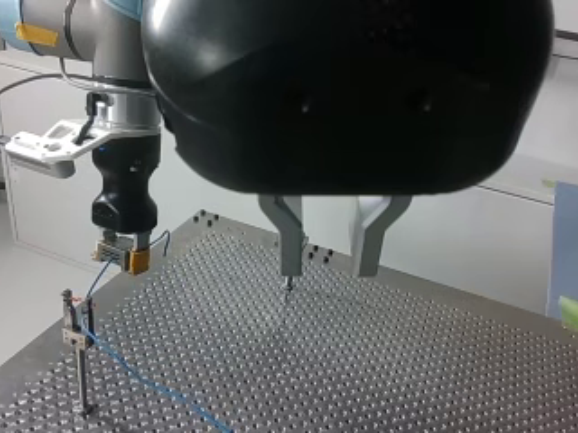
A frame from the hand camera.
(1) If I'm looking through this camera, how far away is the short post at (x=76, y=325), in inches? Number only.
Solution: 22.6
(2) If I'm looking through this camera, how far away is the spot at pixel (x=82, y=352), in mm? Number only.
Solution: 596
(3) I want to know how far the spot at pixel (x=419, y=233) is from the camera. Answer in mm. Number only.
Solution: 1435
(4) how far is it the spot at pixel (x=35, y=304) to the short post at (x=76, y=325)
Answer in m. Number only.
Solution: 1.373
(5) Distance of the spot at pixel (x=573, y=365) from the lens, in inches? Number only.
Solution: 32.9
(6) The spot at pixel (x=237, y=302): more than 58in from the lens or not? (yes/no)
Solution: no
